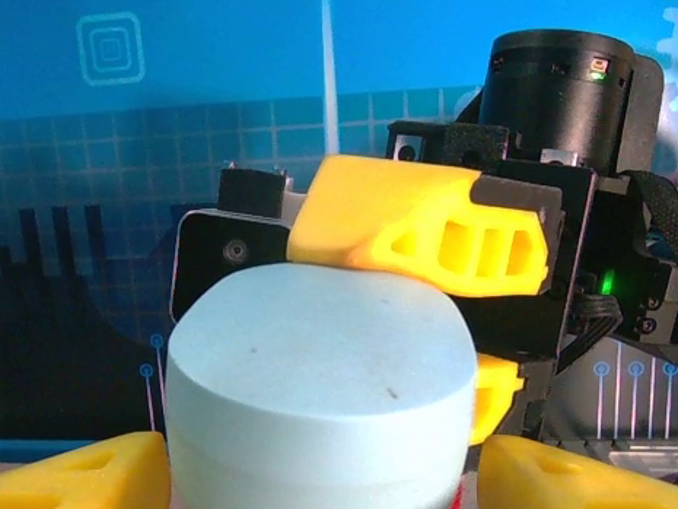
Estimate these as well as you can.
Estimate how far the spot at pixel (445,73) lies from the spot at pixel (614,397) in the physical scene.
[A] 22.8 centimetres [B] 70.9 centimetres [C] 40.2 centimetres
C

What distance separates the spot at pixel (28,263) from the camera?
[A] 68.3 centimetres [B] 111.9 centimetres
A

Estimate the distance from the camera to the spot at pixel (592,445).
[A] 37.6 centimetres [B] 64.1 centimetres
B

Measure how much further back the spot at pixel (614,384) is relative to the spot at pixel (636,85).
[A] 40.5 centimetres [B] 76.1 centimetres [C] 21.6 centimetres
A

